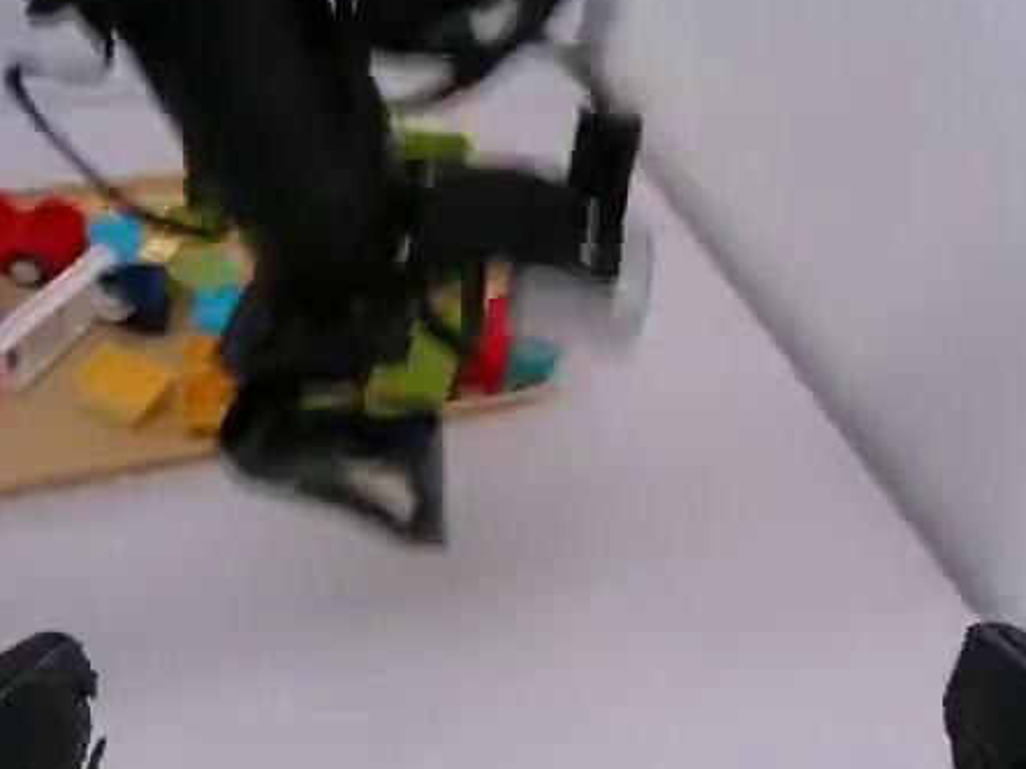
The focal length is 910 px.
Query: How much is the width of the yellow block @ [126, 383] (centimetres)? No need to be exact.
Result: 5 cm.
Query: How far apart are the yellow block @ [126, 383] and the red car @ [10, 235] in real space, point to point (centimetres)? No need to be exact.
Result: 15 cm.
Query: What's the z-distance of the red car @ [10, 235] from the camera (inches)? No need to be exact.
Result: 23 in.
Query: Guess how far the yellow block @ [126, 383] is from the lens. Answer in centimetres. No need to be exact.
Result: 51 cm.
